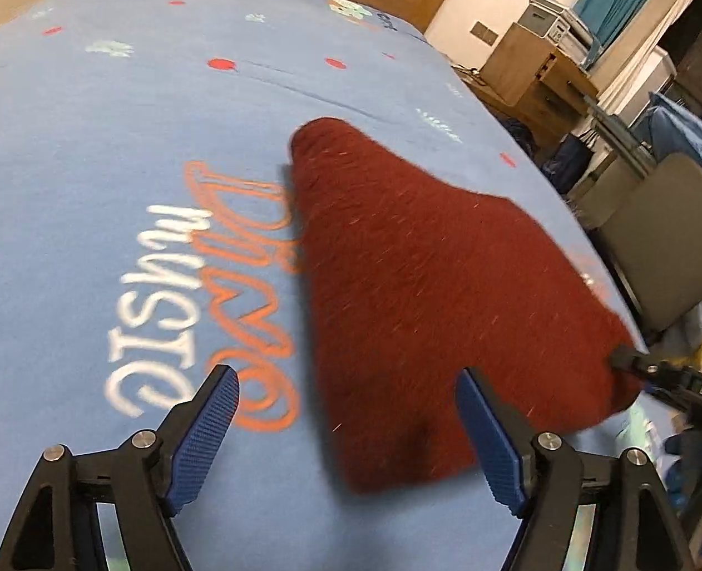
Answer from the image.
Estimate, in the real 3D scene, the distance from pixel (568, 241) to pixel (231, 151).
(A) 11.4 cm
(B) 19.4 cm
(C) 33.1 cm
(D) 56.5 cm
(D)
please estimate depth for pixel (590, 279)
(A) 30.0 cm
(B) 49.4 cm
(B)
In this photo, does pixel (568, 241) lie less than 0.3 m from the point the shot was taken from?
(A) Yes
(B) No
(B)
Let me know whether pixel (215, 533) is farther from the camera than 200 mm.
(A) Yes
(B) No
(B)
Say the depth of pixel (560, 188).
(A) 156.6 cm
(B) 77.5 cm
(A)
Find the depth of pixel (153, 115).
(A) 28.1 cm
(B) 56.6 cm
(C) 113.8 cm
(A)
